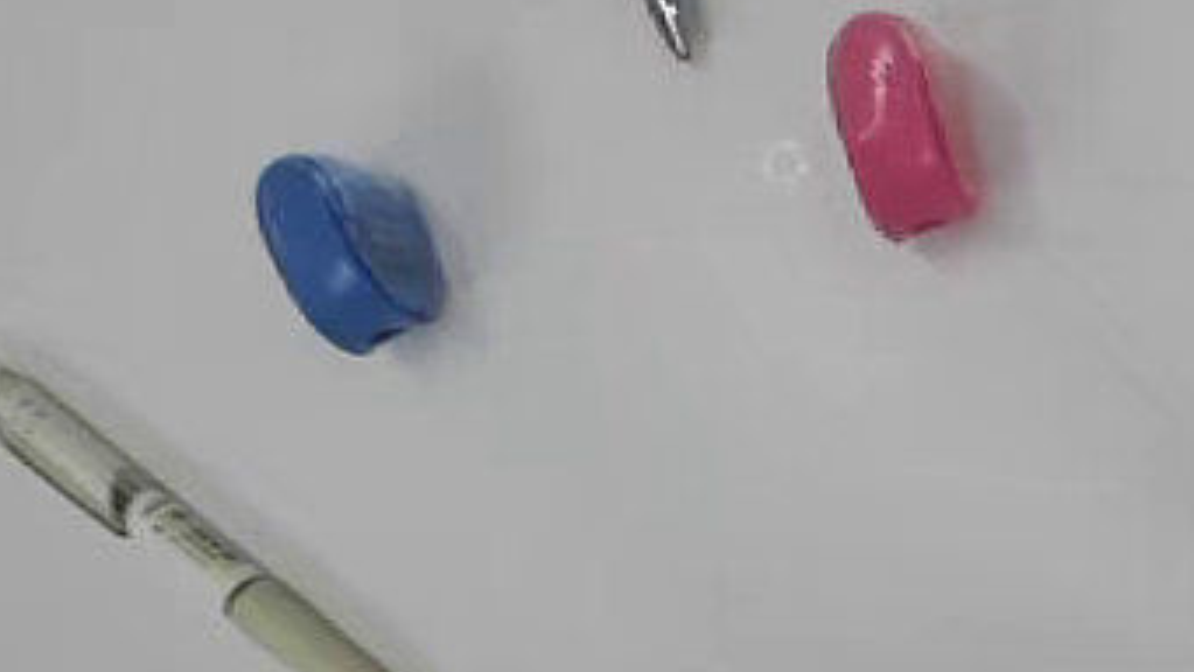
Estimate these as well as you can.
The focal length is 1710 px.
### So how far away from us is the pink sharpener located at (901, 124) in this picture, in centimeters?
30.7 centimeters.

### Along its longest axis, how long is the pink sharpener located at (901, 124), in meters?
0.041 meters.

